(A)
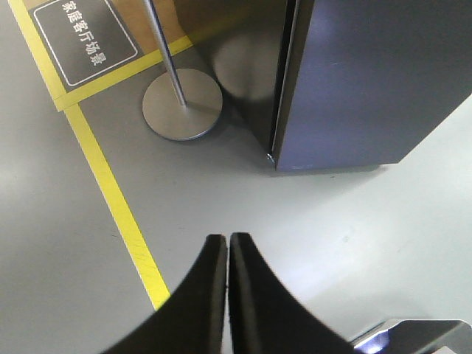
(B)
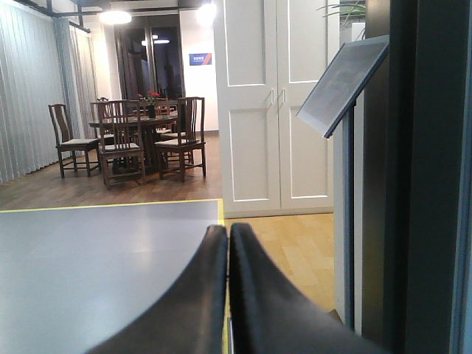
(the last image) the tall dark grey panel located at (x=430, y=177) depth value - 28.4 centimeters.
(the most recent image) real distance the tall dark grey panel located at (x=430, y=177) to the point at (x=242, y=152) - 240.7 centimeters.
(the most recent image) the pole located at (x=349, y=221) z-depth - 84.9 centimeters.
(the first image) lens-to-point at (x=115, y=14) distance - 140.2 centimeters.
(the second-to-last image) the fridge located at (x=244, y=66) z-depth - 90.0 centimeters.
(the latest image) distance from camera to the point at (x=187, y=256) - 224.6 centimeters.
